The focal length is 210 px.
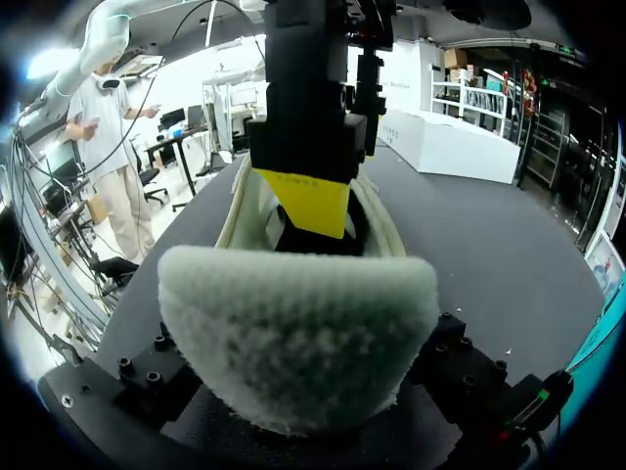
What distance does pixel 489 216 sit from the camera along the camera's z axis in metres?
0.218

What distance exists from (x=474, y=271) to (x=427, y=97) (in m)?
5.122

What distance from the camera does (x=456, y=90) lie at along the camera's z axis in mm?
2753

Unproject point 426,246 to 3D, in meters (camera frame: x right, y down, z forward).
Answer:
(0.111, 0.015, 0.184)

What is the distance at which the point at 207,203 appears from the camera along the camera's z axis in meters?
0.283

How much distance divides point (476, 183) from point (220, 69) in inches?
76.72

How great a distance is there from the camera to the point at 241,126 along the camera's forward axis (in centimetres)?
383.1

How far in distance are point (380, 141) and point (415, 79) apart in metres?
4.546

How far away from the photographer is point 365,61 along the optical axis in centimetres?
10.1

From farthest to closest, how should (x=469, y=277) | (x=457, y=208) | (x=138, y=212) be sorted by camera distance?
(x=138, y=212) → (x=457, y=208) → (x=469, y=277)

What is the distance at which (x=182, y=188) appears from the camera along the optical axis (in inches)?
91.67

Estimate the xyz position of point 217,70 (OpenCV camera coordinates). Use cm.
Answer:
(-83.7, -138.5, 122.9)

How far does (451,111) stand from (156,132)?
6520 mm

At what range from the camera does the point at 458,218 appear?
0.218 metres

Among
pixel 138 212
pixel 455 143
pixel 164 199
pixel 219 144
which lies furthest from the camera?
pixel 164 199

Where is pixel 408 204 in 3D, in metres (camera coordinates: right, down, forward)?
(0.122, -0.035, 0.250)

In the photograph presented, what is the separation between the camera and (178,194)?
2.185m

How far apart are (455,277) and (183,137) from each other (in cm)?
200.2

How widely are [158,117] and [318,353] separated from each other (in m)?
5.288

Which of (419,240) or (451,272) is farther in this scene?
(419,240)

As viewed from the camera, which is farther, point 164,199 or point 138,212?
point 164,199

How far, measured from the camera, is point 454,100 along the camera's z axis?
2928 mm

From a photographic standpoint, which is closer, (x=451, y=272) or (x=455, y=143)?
(x=451, y=272)
